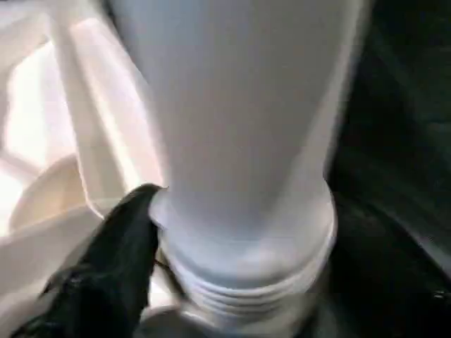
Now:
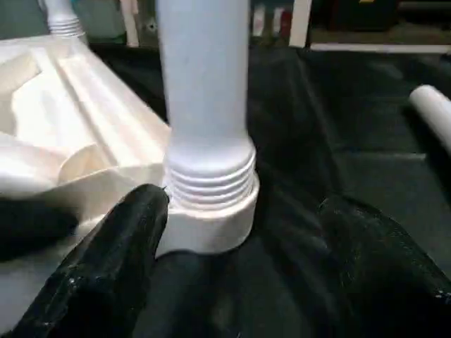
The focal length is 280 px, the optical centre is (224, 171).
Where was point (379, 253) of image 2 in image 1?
on the gripper
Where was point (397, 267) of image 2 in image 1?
on the gripper
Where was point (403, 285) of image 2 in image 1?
on the gripper
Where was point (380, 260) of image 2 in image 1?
on the gripper
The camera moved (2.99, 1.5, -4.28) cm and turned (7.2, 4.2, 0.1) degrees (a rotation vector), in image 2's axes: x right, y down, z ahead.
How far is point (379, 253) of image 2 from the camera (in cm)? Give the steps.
Match in image 1: it moves with the camera, so can't triangulate
Depth by eye ≈ 7.1 cm
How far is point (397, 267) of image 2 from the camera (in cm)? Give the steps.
Match in image 1: it moves with the camera, so can't triangulate
Depth by eye ≈ 6.6 cm
